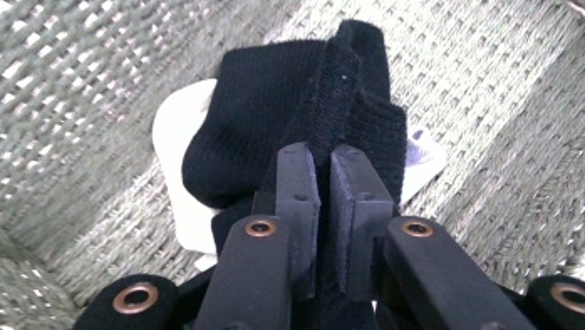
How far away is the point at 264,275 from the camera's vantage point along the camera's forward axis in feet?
0.206

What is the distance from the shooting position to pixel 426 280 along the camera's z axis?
0.062 meters

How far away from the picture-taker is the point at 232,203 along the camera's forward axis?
182 mm

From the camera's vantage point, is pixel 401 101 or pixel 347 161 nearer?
pixel 347 161

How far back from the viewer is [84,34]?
184 millimetres

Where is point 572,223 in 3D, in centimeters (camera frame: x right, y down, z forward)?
(14.7, 3.1, 18.8)

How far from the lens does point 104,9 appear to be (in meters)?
0.184

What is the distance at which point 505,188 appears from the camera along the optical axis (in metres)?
0.241

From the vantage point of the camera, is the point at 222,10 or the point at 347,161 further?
the point at 222,10

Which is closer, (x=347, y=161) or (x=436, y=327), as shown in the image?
(x=436, y=327)

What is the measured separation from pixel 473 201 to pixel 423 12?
0.141 metres

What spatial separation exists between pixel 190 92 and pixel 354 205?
0.179 m

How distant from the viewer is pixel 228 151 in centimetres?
18.2

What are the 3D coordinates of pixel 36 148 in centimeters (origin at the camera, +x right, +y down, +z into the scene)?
(-14.6, -1.0, 20.7)

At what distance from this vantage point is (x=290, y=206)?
0.085 meters

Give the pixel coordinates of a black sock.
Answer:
(290, 114)

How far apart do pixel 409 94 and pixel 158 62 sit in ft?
0.567

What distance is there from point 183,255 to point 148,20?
0.465 feet
